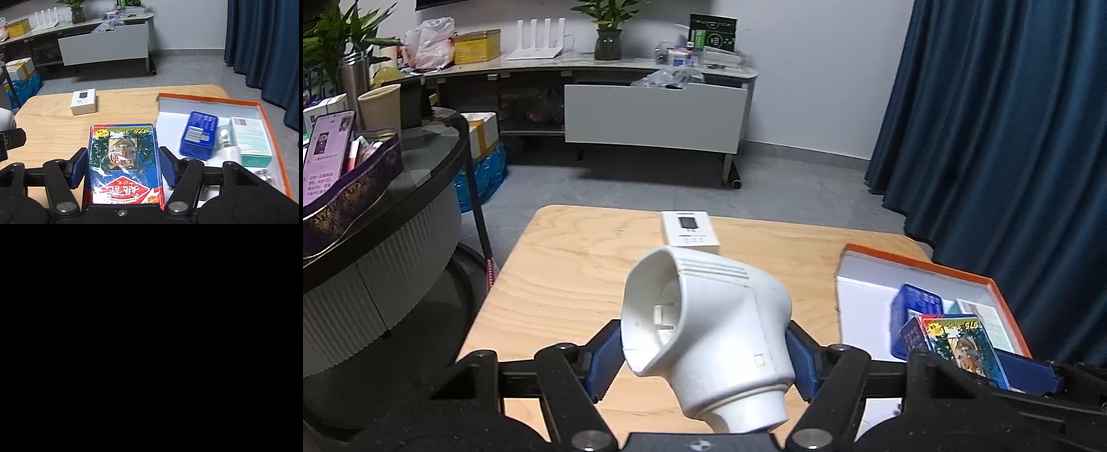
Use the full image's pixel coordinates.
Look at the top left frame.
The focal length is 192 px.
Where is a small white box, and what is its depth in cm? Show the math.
Position in the image: (84, 102)
Edge pixels: (71, 104), (97, 100)
Apparent size = √((97 - 71)² + (104 - 100)²) = 26 px
Actual size ≈ 6.3 cm
Distance = focal length · actual size / apparent size = 192 · 6.3 / 26 = 46.5 cm
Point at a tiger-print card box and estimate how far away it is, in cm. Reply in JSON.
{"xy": [124, 162], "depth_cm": 11.5}
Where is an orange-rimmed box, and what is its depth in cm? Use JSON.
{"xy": [261, 114], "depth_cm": 30.8}
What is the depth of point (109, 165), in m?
0.115
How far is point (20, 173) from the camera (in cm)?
7.5
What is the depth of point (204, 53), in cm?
162.7
